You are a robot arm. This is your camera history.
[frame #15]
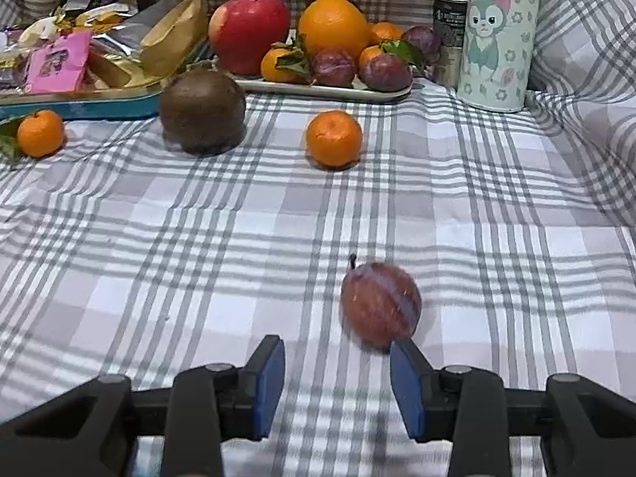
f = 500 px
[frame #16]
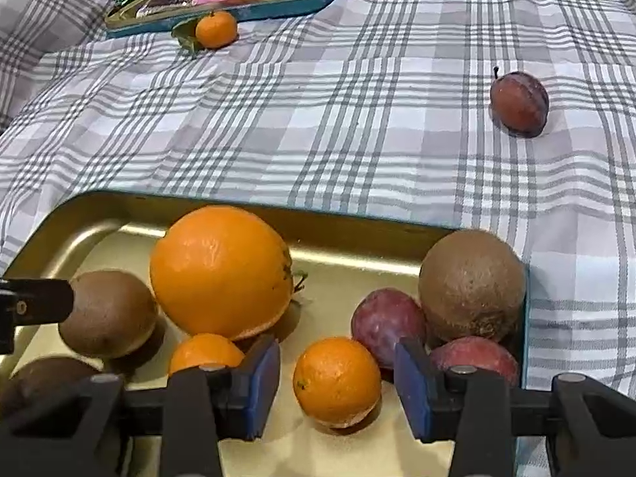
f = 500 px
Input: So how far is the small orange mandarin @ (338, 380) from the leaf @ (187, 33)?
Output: 16.3 inches
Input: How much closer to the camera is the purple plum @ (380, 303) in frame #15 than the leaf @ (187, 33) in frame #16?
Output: 9.5 inches
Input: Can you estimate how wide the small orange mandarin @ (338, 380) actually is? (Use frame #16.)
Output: 1.5 inches
